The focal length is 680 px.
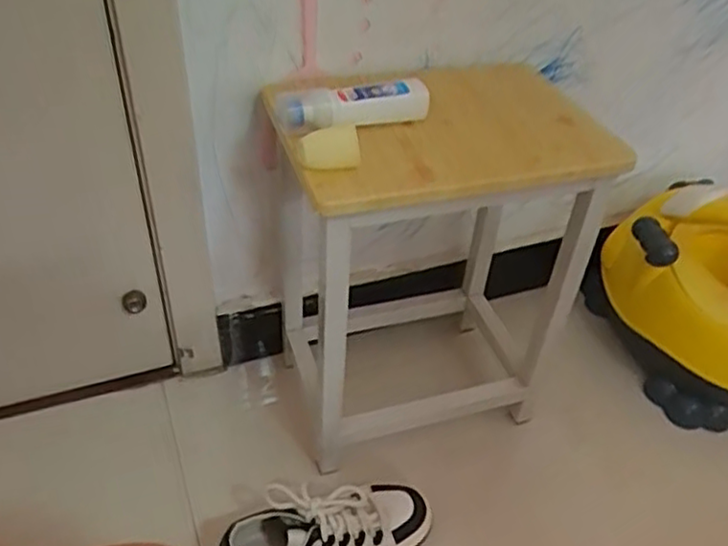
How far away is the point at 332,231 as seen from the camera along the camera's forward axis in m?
0.622

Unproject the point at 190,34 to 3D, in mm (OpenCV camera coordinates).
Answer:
(-162, -223, 633)

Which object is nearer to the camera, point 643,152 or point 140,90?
point 140,90

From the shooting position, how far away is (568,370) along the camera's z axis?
3.100 feet

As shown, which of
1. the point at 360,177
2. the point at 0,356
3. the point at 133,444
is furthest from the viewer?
the point at 133,444

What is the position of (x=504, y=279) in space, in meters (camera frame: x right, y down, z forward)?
(0.230, 0.010, 1.111)

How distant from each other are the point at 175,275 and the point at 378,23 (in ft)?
1.335

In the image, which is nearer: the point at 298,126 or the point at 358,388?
the point at 298,126

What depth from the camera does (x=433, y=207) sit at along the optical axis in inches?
24.81

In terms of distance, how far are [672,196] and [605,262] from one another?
0.135 meters

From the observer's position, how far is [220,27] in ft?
2.189

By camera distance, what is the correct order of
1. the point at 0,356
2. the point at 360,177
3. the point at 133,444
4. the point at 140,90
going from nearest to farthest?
the point at 140,90 → the point at 360,177 → the point at 0,356 → the point at 133,444

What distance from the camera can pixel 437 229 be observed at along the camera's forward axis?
0.995 metres

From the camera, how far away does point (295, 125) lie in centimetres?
62.8

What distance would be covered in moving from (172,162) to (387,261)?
1.313 ft

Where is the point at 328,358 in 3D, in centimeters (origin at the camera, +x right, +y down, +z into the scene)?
(-3.8, 9.1, 72.3)

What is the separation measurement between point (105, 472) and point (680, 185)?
98.0cm

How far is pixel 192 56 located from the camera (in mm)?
669

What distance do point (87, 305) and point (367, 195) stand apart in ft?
1.600

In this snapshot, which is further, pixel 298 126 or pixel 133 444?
pixel 133 444

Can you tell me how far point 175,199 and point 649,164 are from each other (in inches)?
28.81

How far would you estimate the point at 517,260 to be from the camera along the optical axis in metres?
1.088

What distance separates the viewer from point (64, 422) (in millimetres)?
981
